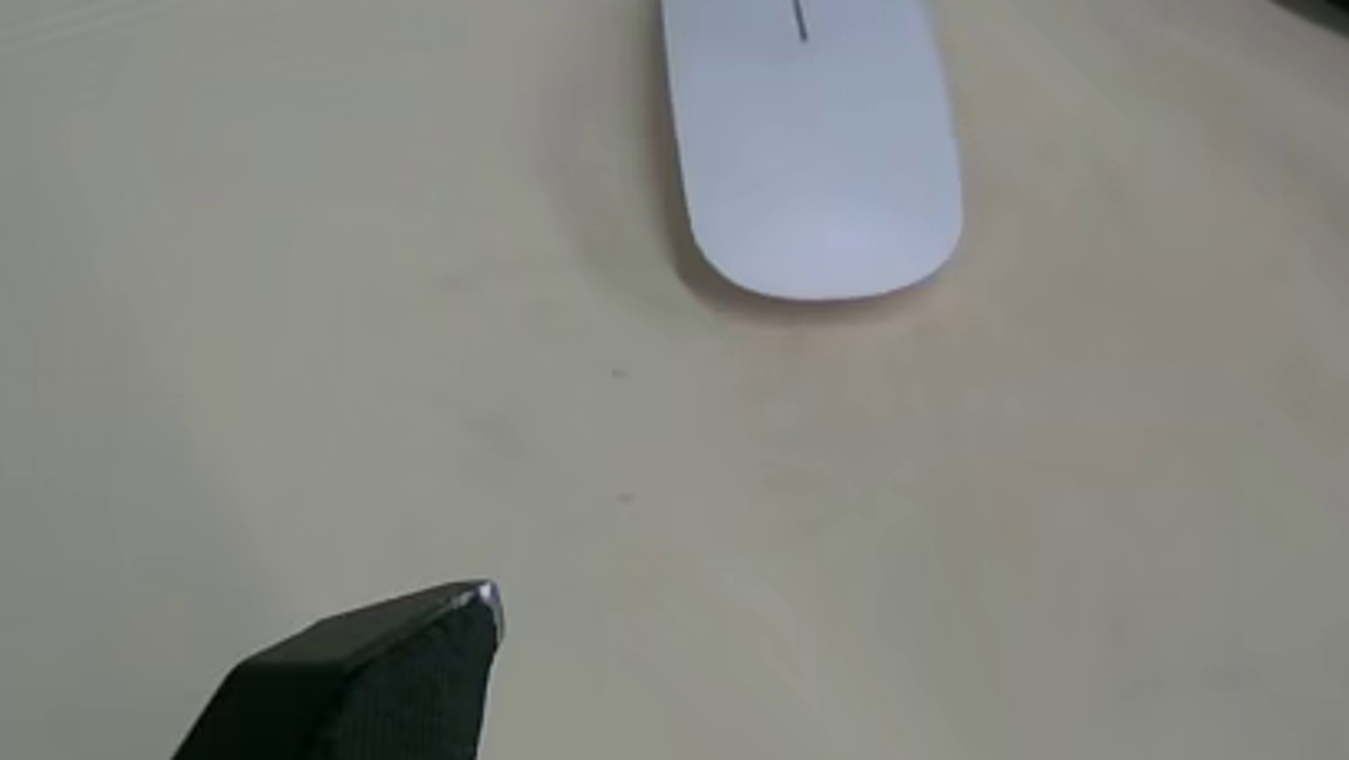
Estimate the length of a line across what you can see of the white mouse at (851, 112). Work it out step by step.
True size ≈ 5.5 cm
Endpoints: (679, 135), (950, 99)
Size in pixels = sqrt((950 - 679)^2 + (135 - 99)^2) = 273 px
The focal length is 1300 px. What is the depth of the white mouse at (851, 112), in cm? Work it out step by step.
Depth = focal length * true size / size in pixels = 1300 * 5.5 / 273 = 26.2 cm
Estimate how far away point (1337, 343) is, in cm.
24.2
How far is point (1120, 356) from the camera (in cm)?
23.7
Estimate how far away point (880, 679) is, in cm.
19.4
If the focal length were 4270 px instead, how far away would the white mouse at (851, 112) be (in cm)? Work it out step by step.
Depth = focal length * true size / size in pixels = 4270 * 5.5 / 273 = 86.0 cm
